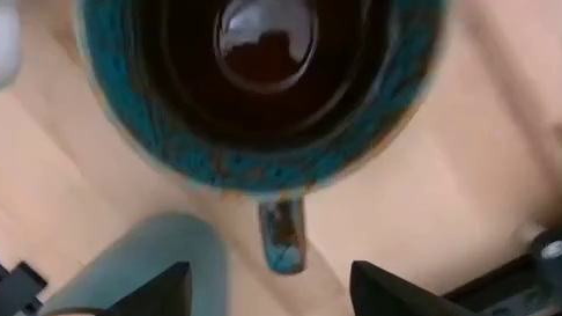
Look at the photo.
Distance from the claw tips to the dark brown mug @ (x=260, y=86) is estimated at 12.8 cm.
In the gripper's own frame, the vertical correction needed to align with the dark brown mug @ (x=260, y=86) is 4.7 cm up.
